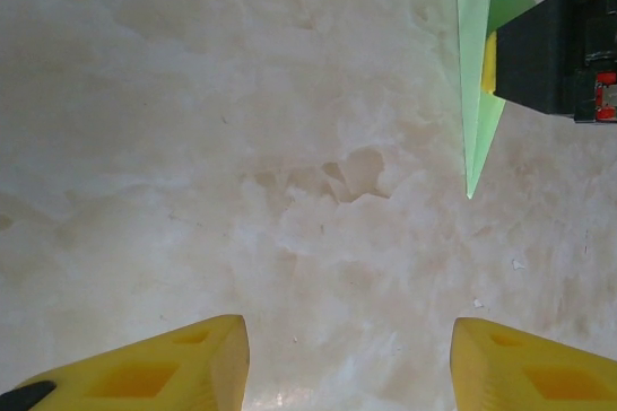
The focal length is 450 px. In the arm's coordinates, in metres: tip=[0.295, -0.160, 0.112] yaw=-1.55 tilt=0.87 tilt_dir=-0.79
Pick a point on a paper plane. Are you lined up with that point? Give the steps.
Paper plane: at (476, 37)
Going straight down, the gripper lands at: (178, 284)
Error right in the image ≈ 0.161 m
Error up in the image ≈ 0.135 m
Image right, in the arm's axes = (cos(yaw), sin(yaw)) = (cos(-1.55), sin(-1.55)) = (0.021, -1.000)
Image up, in the arm's axes = (-sin(yaw), cos(yaw)) = (1.000, 0.021)
Move = error right × image right + error up × image up = 0.161 × (0.021, -1.000) + 0.135 × (1.000, 0.021) = (0.138, -0.158) m
Target = tip + move = (0.295, -0.160) + (0.138, -0.158) = (0.433, -0.318) m
Distance to move = √(0.138² + (-0.158)²) = 0.210 m
Lined up (within 0.02 m)? 0.210 ≥ 0.02, so no
